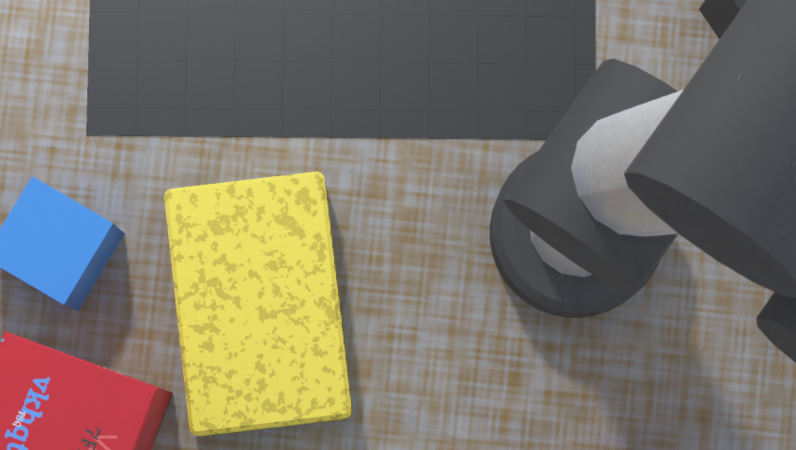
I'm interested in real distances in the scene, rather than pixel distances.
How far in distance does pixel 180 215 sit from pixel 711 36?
268mm

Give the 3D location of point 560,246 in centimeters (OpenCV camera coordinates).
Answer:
(6.2, 0.8, 78.9)

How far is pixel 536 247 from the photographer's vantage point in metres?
0.934

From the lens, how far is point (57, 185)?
978 mm

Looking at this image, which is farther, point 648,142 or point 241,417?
point 241,417

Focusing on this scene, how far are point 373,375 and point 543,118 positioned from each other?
0.147m

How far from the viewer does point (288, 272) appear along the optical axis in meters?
0.945

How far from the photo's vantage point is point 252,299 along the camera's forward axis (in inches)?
37.15

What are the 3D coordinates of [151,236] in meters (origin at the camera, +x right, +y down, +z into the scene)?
(-0.117, 0.006, 0.975)

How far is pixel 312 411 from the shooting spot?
93.8 cm

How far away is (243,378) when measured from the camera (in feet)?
3.082

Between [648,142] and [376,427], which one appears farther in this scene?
[376,427]

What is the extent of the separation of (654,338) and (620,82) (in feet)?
0.782

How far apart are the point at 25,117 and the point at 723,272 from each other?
1.115 ft

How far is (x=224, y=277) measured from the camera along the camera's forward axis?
945 mm

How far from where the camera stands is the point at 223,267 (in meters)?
0.945

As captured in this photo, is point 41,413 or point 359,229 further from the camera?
point 359,229
